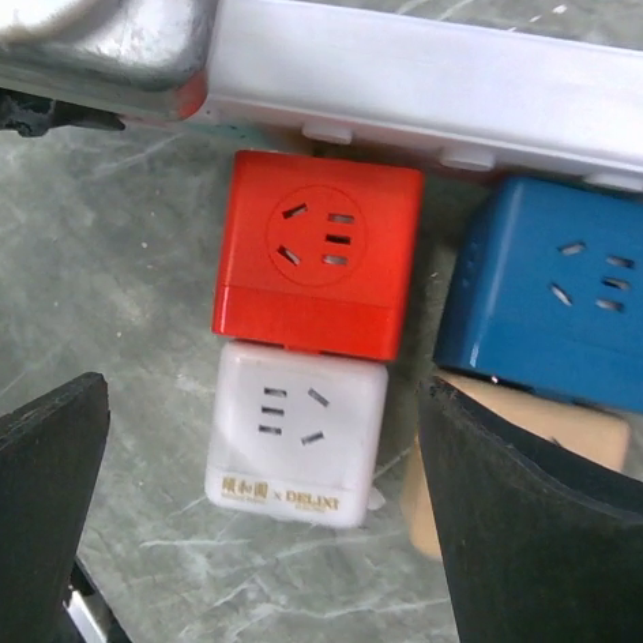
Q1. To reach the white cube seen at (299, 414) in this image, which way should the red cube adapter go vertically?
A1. Down.

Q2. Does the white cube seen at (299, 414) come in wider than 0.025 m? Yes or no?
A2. Yes.

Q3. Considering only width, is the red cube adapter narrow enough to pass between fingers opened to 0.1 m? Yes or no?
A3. Yes.

